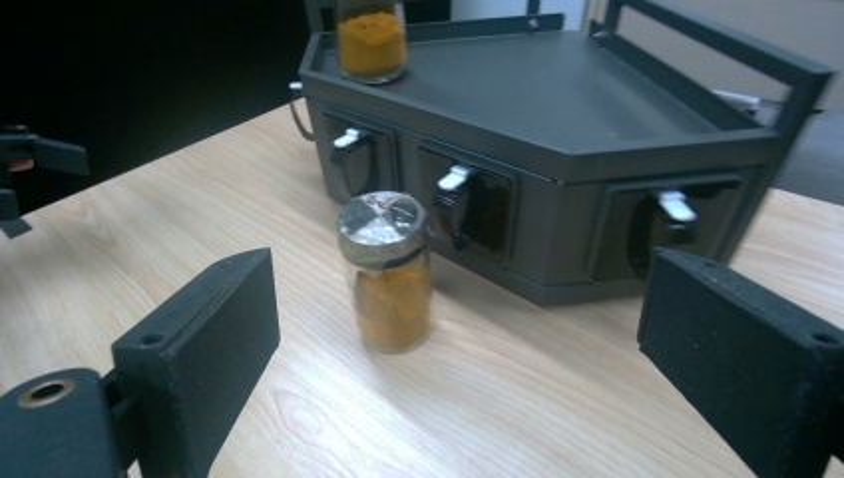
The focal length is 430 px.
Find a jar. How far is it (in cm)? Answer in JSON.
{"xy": [383, 218], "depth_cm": 31.4}
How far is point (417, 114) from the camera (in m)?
0.35
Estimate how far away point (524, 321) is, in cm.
38.3
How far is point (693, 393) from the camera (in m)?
0.09
